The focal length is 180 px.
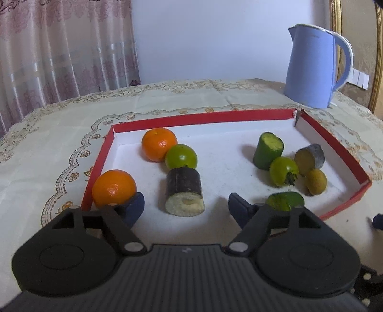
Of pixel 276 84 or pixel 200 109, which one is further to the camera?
pixel 276 84

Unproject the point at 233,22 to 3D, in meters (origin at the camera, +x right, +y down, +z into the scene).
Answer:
(0.259, -0.739, 0.795)

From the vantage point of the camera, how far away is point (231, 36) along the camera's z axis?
854 millimetres

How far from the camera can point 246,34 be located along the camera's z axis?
81.9cm

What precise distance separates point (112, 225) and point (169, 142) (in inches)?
5.63

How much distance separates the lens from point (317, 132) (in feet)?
0.757

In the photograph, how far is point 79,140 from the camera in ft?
0.912

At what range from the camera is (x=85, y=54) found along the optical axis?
722 millimetres

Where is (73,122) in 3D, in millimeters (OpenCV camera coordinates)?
(-260, -69, 343)

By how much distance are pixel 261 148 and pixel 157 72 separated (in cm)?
110.6

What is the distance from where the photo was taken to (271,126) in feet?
0.894

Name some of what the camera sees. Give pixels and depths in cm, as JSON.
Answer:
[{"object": "green tomato", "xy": [181, 156], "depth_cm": 18.2}, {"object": "upright green cut cylinder", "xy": [267, 151], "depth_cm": 18.8}, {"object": "green fruit", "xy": [286, 200], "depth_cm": 13.3}, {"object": "patterned curtain", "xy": [60, 48], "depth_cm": 58.5}, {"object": "small yellow-brown round fruit", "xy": [316, 181], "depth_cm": 15.5}, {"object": "dark calyx", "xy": [290, 178], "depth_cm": 16.1}]

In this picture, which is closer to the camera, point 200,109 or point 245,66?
point 200,109

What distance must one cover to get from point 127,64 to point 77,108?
0.849 meters

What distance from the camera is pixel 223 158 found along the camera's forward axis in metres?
0.223

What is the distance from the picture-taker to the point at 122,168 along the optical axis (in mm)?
212

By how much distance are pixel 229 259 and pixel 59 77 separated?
988 millimetres

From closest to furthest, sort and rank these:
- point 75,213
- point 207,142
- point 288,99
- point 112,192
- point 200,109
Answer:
1. point 75,213
2. point 112,192
3. point 207,142
4. point 200,109
5. point 288,99
